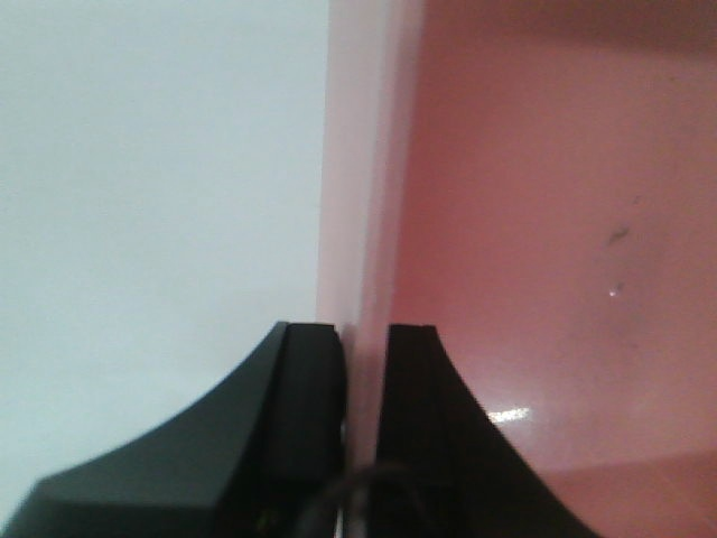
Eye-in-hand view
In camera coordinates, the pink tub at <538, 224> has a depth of 16.9 cm.
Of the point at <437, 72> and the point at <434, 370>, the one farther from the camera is the point at <437, 72>.
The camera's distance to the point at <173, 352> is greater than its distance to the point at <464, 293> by 7.5 cm.
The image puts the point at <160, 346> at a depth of 25.5 cm.
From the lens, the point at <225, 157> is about 24.1 cm away.
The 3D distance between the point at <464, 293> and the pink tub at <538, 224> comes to 3.2 cm.
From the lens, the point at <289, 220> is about 25.4 cm away.
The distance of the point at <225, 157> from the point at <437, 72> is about 11.3 cm.
